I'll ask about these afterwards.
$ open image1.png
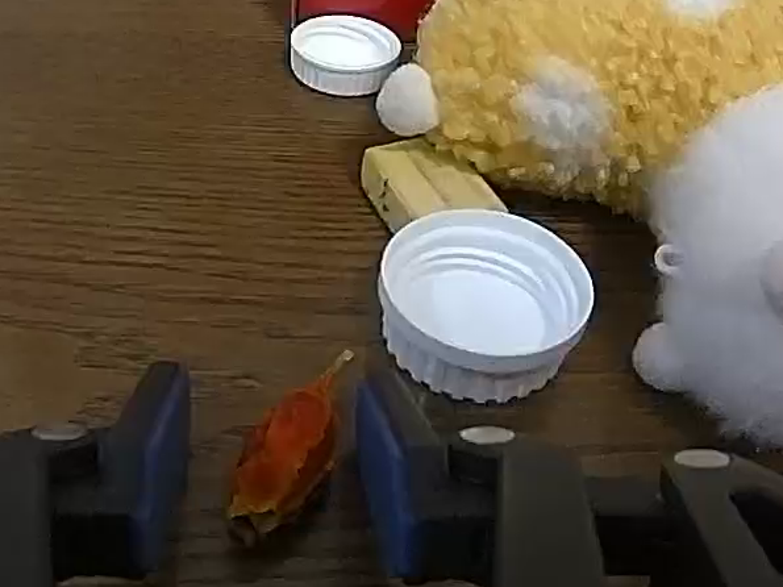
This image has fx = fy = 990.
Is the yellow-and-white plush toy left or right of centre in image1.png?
Right.
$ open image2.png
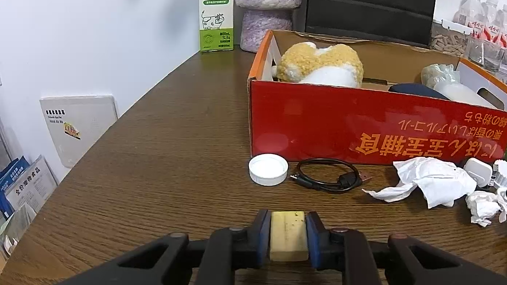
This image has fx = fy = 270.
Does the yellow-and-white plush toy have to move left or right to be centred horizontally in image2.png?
Left.
